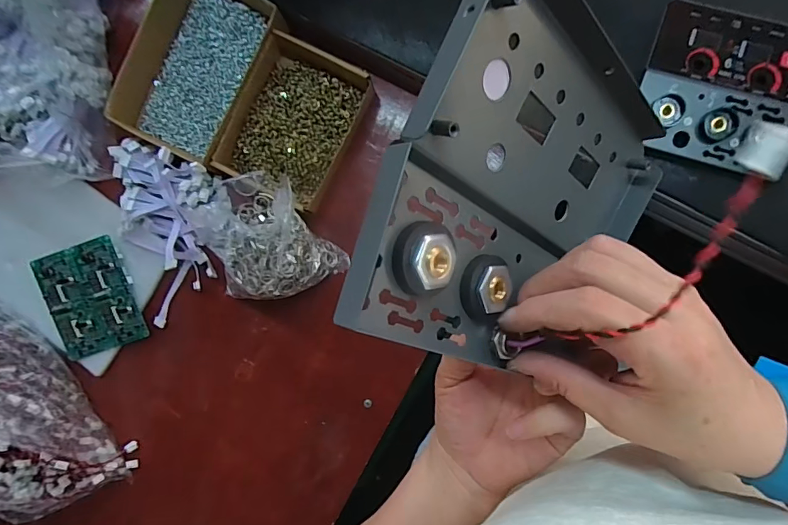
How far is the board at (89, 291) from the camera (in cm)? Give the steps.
Edges: (72, 246), (111, 349)
Real size ≈ 14.3 cm
Apparent size = √((111 − 72)² + (349 − 246)²) = 110 px
Focal length ≈ 450 px
Depth = focal length × real size / apparent size = 450 × 14.3 / 110 = 58.5 cm
